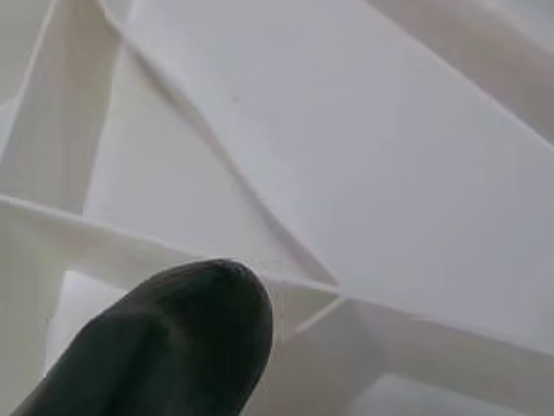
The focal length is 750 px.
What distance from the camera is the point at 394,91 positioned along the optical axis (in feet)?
0.612

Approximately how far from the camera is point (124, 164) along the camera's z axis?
201 mm

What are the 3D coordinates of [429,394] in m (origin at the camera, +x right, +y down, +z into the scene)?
(0.028, 0.035, 0.138)

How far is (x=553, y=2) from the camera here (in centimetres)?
18.0

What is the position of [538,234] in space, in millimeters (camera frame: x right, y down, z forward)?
(54, 6, 150)

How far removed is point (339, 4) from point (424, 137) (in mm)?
58

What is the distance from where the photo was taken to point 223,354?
94 millimetres

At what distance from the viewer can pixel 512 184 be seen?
160 millimetres

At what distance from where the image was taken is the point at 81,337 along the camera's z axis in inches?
3.19

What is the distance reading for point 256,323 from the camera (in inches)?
4.04

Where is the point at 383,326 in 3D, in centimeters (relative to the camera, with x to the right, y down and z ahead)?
(2.0, 2.2, 13.6)

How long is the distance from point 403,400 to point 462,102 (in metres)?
0.076

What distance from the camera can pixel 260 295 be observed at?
10.4cm

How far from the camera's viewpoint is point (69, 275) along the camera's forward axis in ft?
0.592
